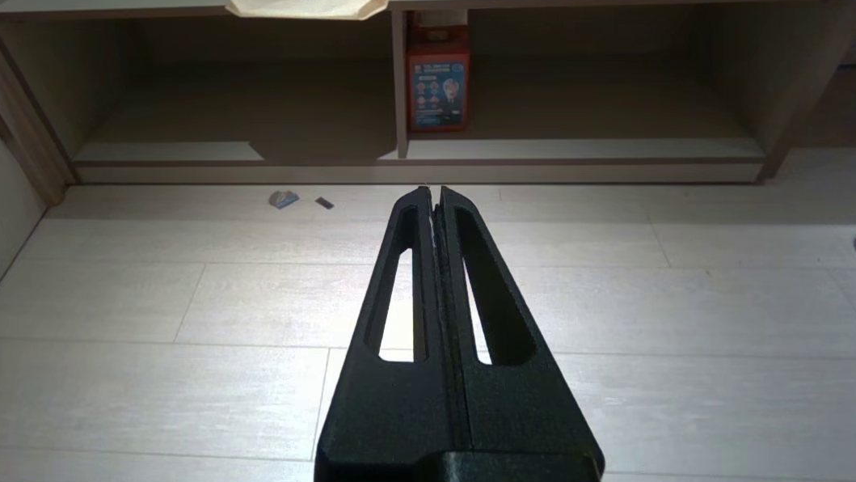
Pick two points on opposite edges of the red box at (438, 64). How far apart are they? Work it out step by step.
Physical span ≈ 23.1 cm
Edge pixels: (438, 27), (438, 131)
Span in pixels = 131 − 27 = 104 px
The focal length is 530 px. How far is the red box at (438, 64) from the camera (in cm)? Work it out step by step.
Depth = focal length × physical span ÷ span in pixels = 530 × 23.1 ÷ 104 = 117.7 cm
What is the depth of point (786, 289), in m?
0.96
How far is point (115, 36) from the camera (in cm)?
140.3
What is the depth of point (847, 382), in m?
0.82
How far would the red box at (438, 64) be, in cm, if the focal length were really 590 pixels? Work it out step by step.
Depth = focal length × physical span ÷ span in pixels = 590 × 23.1 ÷ 104 = 131.0 cm
